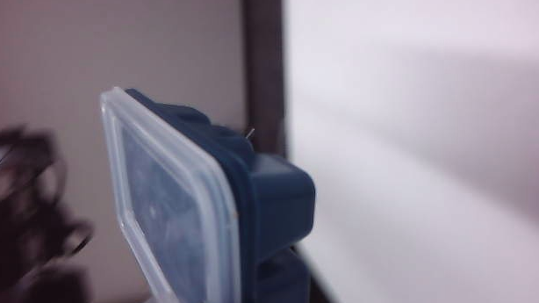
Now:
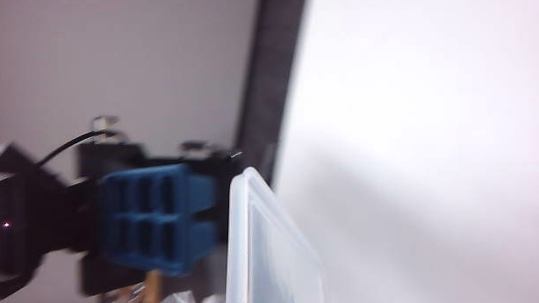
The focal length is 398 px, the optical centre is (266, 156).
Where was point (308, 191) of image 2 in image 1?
[335, 174]
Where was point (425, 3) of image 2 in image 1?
out of view
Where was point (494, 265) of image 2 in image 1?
out of view
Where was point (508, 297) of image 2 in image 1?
out of view
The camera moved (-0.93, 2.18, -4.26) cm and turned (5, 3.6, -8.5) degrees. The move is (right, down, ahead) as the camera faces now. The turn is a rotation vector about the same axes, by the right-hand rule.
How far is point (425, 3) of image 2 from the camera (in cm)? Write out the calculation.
Match in image 1: out of view, so can't triangulate
Estimated depth: about 30.4 cm
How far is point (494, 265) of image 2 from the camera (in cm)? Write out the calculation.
Match in image 1: out of view, so can't triangulate
Estimated depth: about 21.9 cm
